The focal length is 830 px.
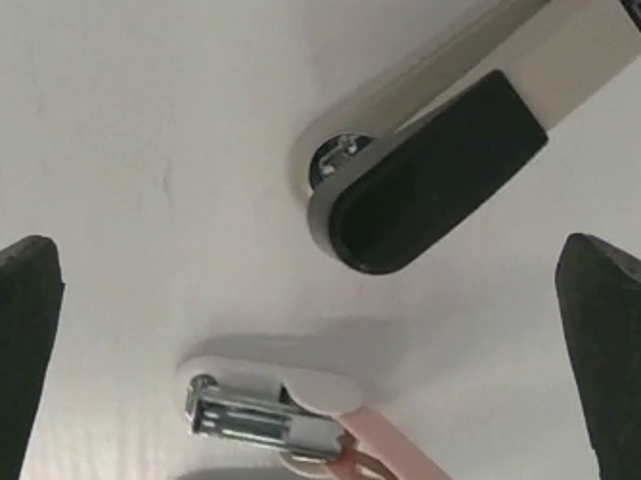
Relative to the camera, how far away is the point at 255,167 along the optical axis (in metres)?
0.27

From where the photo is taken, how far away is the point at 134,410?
30.5 cm

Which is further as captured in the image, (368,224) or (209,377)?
(209,377)

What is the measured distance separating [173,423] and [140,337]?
3.6 cm

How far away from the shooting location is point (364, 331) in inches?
11.69

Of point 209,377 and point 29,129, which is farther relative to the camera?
point 209,377

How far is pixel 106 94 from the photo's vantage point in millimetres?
264

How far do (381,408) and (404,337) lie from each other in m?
0.03

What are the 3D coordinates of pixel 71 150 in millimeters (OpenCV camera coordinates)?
(-82, -30, 271)

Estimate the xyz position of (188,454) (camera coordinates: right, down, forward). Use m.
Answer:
(-0.049, 0.078, 0.312)

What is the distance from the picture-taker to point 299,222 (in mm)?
282

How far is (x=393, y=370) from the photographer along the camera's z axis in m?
0.30

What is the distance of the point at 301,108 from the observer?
268 millimetres

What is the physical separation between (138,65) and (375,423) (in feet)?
0.46

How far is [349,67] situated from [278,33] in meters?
0.03

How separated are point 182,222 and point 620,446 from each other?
7.29 inches

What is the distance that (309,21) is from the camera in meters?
0.26

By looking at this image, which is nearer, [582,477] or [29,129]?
[29,129]

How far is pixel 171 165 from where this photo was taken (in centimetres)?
27.3

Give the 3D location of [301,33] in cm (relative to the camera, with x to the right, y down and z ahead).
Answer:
(-0.6, -6.6, 25.9)

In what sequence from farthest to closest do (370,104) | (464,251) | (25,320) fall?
(464,251) > (370,104) > (25,320)

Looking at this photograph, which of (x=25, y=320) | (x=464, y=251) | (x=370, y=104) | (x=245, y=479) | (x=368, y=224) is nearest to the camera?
(x=25, y=320)
